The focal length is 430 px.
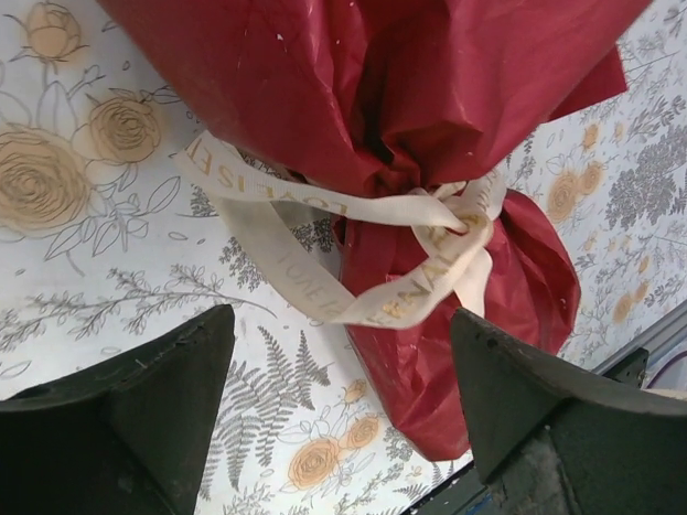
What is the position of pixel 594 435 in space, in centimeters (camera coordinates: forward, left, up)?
(6.3, -3.7, -2.6)

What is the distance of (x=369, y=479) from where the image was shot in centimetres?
33.4

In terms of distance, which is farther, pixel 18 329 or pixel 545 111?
pixel 18 329

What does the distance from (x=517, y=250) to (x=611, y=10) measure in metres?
0.134

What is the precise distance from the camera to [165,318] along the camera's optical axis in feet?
0.688

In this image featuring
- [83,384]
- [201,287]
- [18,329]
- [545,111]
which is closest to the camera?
[83,384]

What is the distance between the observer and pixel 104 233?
0.184 m

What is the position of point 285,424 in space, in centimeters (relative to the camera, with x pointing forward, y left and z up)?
(27.1, 3.7, -10.5)

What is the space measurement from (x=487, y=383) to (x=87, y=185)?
0.555 ft

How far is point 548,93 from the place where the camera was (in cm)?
13.4

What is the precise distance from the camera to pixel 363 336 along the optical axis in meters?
0.213

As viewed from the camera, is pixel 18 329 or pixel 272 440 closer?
pixel 18 329

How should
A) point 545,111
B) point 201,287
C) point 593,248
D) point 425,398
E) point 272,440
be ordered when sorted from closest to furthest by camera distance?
point 545,111
point 201,287
point 425,398
point 272,440
point 593,248

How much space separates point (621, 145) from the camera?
1.278 feet

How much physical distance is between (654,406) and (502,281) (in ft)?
0.480

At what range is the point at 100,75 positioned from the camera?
6.61 inches

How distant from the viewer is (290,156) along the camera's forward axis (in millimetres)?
127

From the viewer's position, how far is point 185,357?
0.106 metres

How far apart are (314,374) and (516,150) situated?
21.4 centimetres

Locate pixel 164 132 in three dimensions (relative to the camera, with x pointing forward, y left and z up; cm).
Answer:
(18.6, 7.8, 5.4)

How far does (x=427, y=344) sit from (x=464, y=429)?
8.3 cm

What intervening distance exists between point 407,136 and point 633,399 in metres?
0.091

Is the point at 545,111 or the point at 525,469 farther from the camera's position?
the point at 545,111
